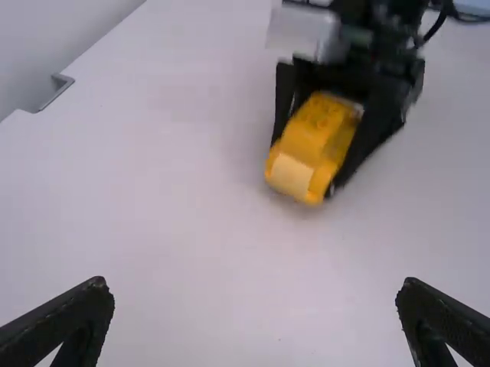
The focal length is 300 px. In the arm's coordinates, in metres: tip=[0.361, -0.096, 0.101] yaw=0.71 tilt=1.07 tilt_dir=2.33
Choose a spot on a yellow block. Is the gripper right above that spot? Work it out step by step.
Yellow block: at (307, 157)
Going straight down, the gripper lands at: (269, 347)
Offset right in the image ≈ 0.034 m
Offset up in the image ≈ 0.118 m
Image right, in the arm's axes = (cos(yaw), sin(yaw)) = (cos(0.71), sin(0.71)) = (0.758, 0.652)
Image up, in the arm's axes = (-sin(yaw), cos(yaw)) = (-0.652, 0.758)
Move = offset right × image right + offset up × image up = 0.034 × (0.758, 0.652) + 0.118 × (-0.652, 0.758) = (-0.051, 0.112) m
Target = tip + move = (0.361, -0.096) + (-0.051, 0.112) = (0.310, 0.016) m
Length of the move = √((-0.051)² + 0.112²) = 0.123 m
Lined up (within 0.02 m)? 0.123 ≥ 0.02, so no
